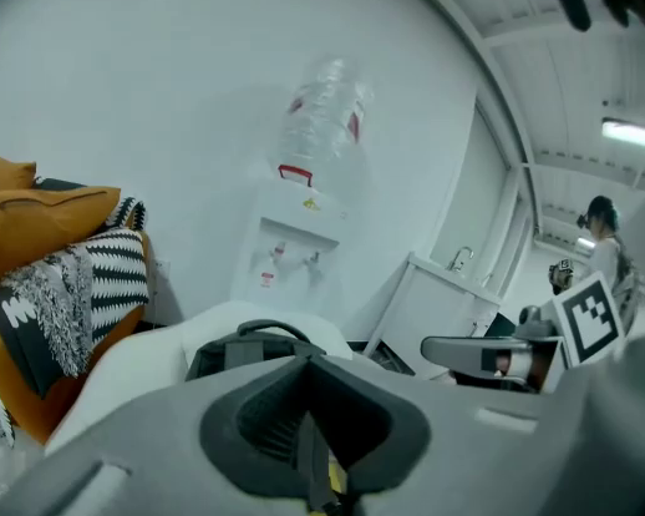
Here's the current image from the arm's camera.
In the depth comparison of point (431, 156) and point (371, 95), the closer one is point (371, 95).
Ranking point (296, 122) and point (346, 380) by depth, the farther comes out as point (296, 122).
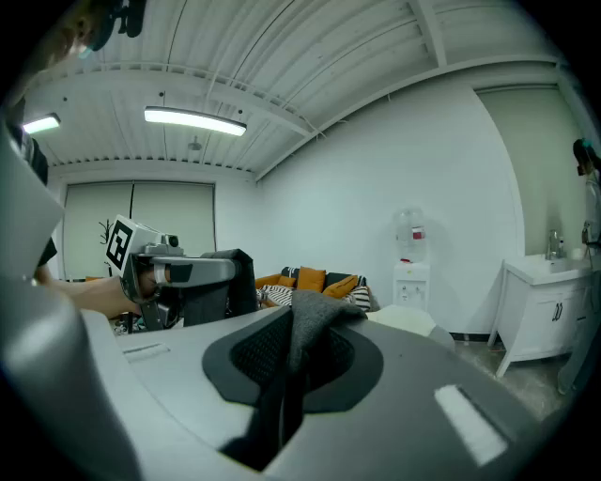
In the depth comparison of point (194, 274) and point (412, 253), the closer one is point (194, 274).
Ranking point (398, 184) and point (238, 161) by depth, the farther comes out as point (238, 161).
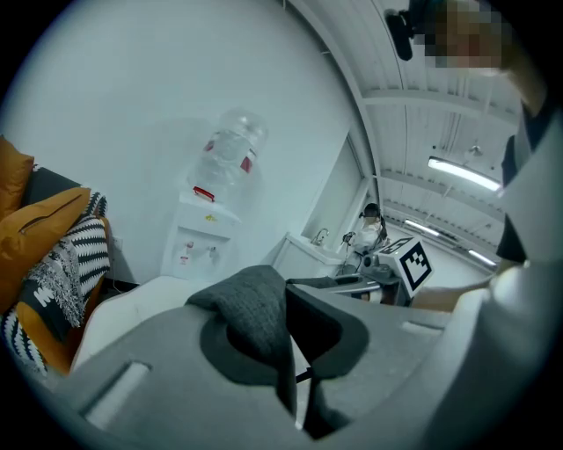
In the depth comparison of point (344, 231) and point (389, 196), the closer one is point (344, 231).
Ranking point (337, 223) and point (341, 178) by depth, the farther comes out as point (337, 223).
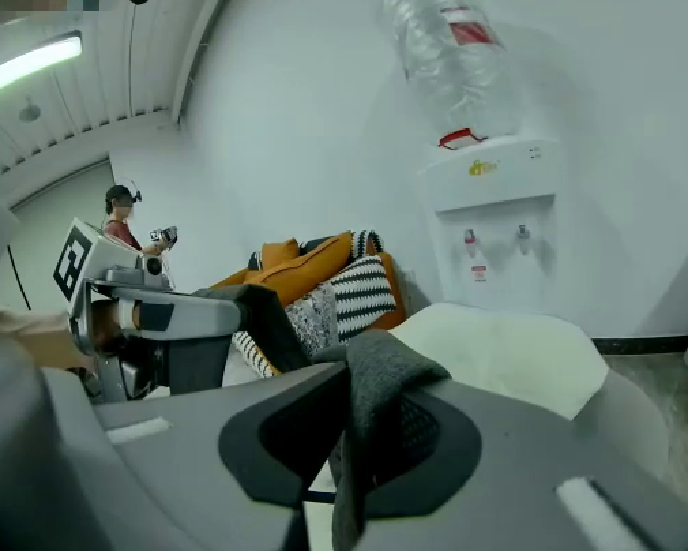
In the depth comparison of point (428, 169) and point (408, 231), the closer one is point (428, 169).
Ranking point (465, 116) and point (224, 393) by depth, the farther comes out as point (465, 116).
